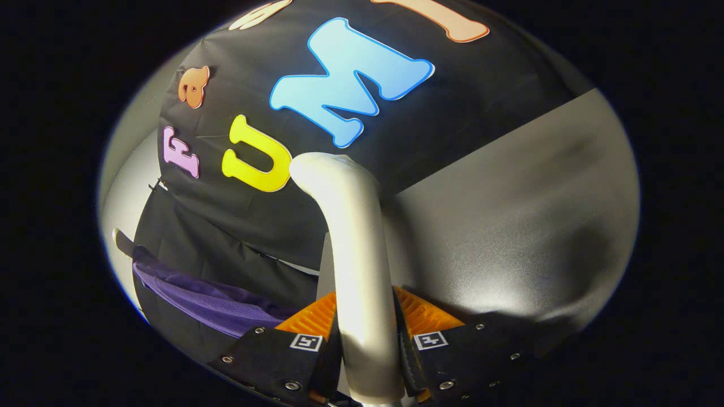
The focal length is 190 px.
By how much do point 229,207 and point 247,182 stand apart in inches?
10.05

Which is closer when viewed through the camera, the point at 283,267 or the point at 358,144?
the point at 358,144

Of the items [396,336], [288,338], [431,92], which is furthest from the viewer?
[431,92]

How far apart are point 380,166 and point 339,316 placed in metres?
0.48

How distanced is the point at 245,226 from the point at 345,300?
0.93 metres

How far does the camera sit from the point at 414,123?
1.321 ft

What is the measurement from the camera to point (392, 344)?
7.5 cm

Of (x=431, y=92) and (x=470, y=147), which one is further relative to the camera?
(x=470, y=147)

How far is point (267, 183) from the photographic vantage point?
613mm

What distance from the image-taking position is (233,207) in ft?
2.40

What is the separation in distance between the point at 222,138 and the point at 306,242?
662mm

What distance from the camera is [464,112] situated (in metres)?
0.35

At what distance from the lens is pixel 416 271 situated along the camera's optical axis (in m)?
0.16

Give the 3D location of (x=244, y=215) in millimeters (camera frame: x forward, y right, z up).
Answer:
(766, -599, -23)

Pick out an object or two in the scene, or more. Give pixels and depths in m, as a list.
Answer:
- garment steamer (353, 237): 0.110 m

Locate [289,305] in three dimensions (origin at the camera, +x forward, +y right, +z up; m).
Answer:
(0.990, -0.511, -0.712)

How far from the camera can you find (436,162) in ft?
1.58

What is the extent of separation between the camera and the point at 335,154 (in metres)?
0.50
